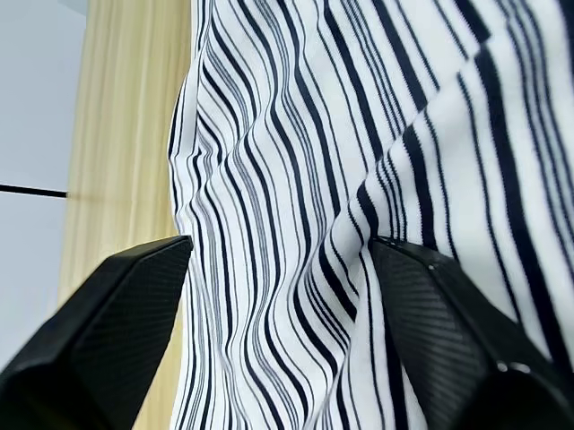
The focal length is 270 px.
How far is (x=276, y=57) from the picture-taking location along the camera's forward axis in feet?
0.440

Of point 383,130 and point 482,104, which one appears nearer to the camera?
point 482,104

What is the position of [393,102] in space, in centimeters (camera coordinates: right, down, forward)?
(3.5, -4.3, 9.2)

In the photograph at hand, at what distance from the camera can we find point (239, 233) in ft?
0.503

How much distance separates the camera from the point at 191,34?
0.653ft

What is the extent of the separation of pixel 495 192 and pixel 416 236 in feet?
0.076

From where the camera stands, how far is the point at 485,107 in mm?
70

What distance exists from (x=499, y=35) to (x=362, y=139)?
0.045m

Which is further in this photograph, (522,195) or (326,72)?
(326,72)

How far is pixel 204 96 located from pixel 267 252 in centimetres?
11.5

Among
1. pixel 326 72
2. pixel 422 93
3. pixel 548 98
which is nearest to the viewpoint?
pixel 548 98

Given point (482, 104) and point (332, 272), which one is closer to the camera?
point (482, 104)

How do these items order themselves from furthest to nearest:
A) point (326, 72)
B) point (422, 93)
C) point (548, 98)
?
1. point (326, 72)
2. point (422, 93)
3. point (548, 98)

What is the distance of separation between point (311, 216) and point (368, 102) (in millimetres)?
48

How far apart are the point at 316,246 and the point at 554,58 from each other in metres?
0.085

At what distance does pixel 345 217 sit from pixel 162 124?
0.660 feet

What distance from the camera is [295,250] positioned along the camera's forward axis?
122mm

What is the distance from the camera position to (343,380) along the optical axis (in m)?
0.096

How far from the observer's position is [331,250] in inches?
4.11

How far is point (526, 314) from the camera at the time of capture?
66 millimetres

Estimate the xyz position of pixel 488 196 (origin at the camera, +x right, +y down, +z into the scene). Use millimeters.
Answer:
(52, -9, 72)

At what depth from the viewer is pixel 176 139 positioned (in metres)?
0.201

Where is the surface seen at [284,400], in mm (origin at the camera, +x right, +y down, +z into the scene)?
(-2, 74, 118)
